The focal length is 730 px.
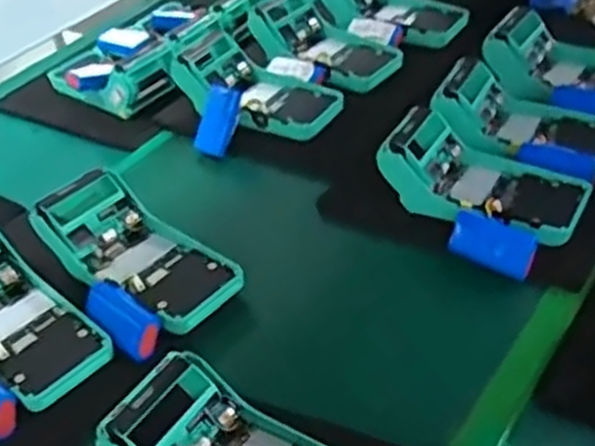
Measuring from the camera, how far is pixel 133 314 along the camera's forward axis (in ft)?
1.81

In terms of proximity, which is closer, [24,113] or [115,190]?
[115,190]

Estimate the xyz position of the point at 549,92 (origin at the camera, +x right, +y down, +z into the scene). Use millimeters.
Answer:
(247, -128, 703)

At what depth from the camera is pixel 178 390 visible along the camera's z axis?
473 mm

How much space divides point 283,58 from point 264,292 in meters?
0.32

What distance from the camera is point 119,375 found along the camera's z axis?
1.786 ft

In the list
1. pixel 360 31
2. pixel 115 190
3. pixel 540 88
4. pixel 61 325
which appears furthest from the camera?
pixel 360 31

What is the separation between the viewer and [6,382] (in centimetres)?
53.0

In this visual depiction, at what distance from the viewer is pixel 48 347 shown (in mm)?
558

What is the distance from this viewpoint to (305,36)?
2.858ft

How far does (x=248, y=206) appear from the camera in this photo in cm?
70.5

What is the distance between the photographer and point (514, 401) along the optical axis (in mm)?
484

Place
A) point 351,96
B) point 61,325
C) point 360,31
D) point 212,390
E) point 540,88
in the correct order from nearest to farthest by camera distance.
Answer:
1. point 212,390
2. point 61,325
3. point 540,88
4. point 351,96
5. point 360,31

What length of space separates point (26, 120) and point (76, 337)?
0.43 meters

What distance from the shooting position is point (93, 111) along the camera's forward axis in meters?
0.91

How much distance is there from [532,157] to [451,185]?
75 millimetres

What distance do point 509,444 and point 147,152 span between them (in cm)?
49.6

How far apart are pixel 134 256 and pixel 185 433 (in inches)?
8.95

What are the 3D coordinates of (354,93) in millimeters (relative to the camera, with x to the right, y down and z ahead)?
(62, -137, 792)

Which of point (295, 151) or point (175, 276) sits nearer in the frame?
point (175, 276)

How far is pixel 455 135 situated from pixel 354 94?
0.570 ft

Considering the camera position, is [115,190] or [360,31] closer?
[115,190]

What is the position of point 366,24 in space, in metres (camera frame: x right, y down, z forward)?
(0.083, -0.229, 0.871)
